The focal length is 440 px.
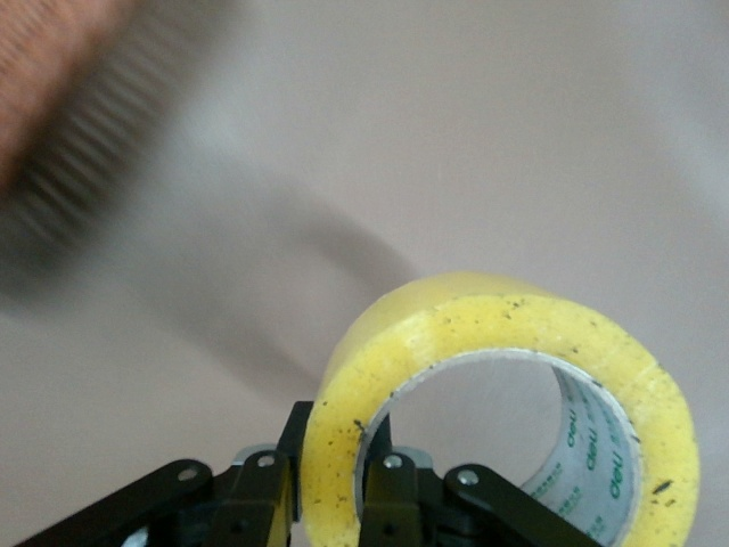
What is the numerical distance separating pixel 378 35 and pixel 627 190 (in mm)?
193

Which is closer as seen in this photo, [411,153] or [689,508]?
[689,508]

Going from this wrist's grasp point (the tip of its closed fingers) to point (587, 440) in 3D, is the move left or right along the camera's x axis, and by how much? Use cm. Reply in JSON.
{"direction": "right", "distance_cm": 8.5}

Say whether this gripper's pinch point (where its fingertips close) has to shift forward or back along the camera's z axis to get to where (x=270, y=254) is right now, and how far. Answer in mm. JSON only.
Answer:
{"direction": "forward", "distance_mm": 113}

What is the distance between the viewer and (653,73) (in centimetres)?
29.1

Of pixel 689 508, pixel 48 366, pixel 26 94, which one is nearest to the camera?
pixel 689 508

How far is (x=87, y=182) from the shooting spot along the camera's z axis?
263 millimetres

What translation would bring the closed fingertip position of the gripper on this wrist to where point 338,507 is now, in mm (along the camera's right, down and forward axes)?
(2, 1, -43)

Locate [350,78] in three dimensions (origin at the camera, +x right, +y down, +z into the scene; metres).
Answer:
(-0.011, -0.126, 0.276)

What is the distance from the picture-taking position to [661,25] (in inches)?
11.41

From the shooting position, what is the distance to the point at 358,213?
28.0 cm

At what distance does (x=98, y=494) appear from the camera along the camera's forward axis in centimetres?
27.6

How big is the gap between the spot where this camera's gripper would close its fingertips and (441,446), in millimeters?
151

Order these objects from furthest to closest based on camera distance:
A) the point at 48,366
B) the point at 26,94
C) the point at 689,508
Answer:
the point at 48,366
the point at 26,94
the point at 689,508

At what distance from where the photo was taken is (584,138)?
29.0 centimetres

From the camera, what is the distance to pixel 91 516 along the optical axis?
0.095 m

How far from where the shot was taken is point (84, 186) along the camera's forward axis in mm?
263

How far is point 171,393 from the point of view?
0.907 feet

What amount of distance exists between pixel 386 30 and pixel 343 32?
2.7 cm

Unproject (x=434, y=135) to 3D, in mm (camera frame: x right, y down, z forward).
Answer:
(42, -92, 282)

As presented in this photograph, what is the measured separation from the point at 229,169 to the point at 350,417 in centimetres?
20.3

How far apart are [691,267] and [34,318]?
42.8 cm

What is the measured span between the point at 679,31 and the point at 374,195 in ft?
0.759

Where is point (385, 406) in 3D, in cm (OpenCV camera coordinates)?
(0.5, 3.4, 11.7)

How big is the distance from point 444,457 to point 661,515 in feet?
0.617

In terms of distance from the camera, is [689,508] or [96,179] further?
[96,179]

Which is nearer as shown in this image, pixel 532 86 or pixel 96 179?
pixel 96 179
